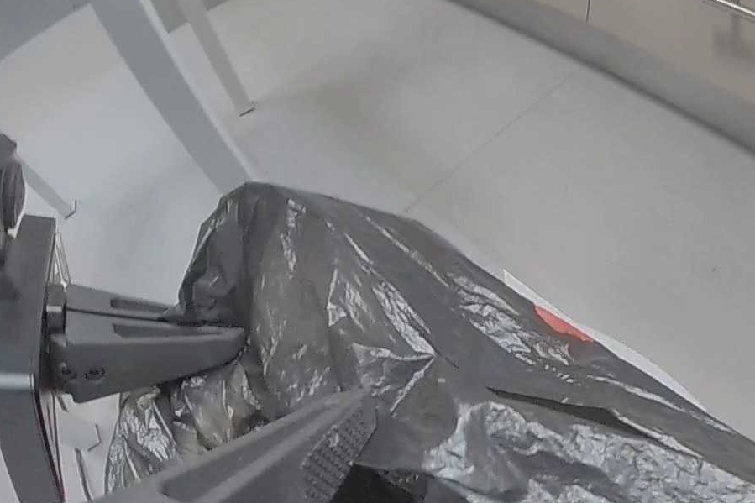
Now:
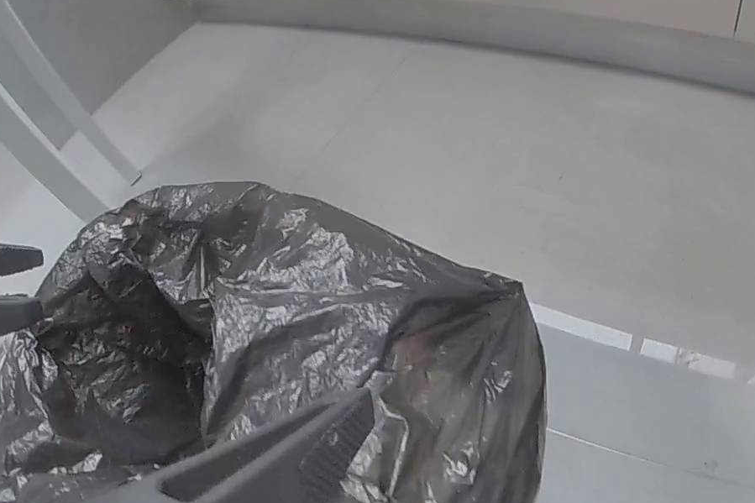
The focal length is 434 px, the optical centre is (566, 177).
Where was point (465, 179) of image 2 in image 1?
[621, 242]
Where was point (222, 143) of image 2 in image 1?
[355, 105]
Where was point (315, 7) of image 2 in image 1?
out of view
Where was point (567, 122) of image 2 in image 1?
[724, 211]
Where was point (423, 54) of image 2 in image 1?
[585, 81]
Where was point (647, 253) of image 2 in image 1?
out of view
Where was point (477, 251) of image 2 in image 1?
[625, 325]
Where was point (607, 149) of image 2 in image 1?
out of view
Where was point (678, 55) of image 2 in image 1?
out of view
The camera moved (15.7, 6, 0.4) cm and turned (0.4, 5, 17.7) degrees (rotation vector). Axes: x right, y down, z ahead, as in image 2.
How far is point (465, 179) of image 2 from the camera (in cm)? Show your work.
In image 1: (621, 242)
Lens distortion: small
Corrected for the turn = (621, 242) rotated by (-0.4, -5, -17.7) degrees = (601, 231)
Disparity in x = 601 - 465 = 136 px
Pixels from centre = 601 - 566 = 35 px
Depth = (focal length × move right - pixels from centre × move ahead) / disparity = (434 × 15.7 - 35 × 0.4) / 136 = (6813.8 - 14) / 136 = 6799.8 / 136 = 50.0 cm
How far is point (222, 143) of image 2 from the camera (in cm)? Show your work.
In image 1: (355, 105)
Lens distortion: too large to triangulate
Estimated depth ≈ 57.0 cm
